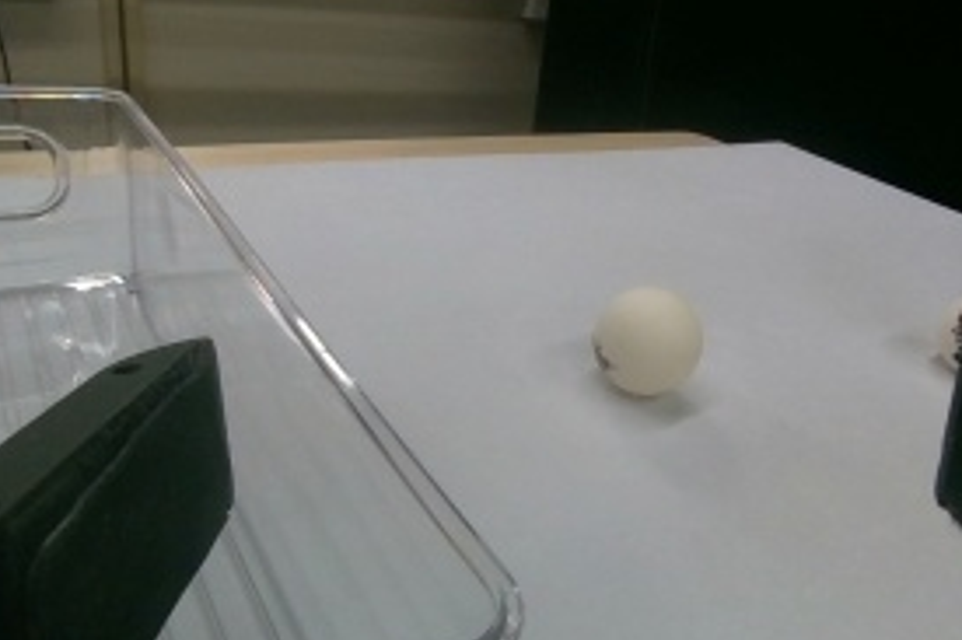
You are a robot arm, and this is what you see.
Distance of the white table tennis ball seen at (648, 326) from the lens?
~26.5 centimetres

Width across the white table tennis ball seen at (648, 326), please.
~3.9 centimetres

